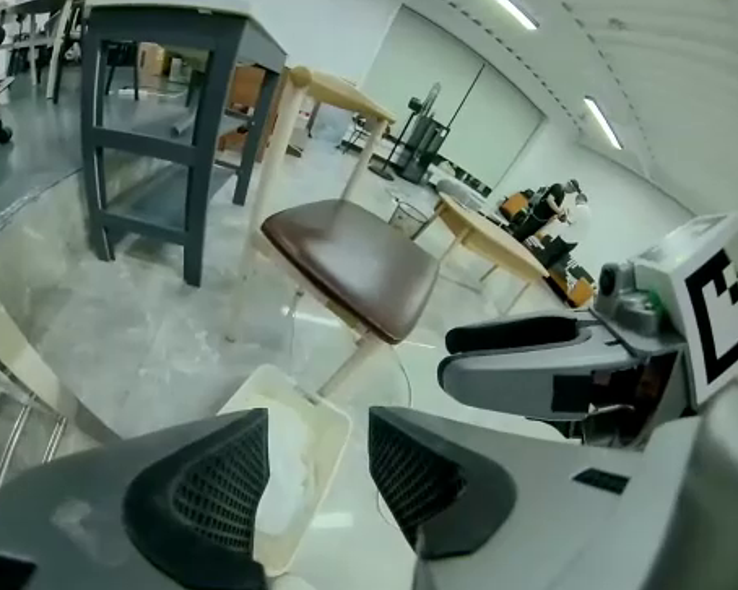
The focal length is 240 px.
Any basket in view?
Yes
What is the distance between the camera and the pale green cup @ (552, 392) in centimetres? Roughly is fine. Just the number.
Pale green cup not visible
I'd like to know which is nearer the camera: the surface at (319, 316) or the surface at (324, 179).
surface at (319, 316)
